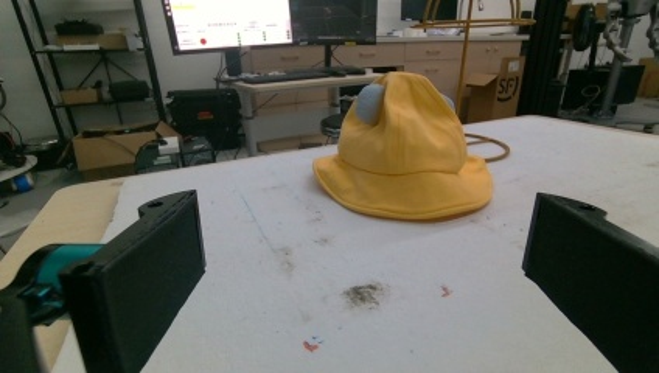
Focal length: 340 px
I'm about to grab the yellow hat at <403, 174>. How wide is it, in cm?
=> 14.8 centimeters
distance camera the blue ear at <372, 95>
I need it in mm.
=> 350 millimeters
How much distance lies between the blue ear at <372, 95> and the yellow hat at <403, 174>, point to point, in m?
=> 0.092 meters
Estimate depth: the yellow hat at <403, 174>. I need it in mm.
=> 320 millimeters
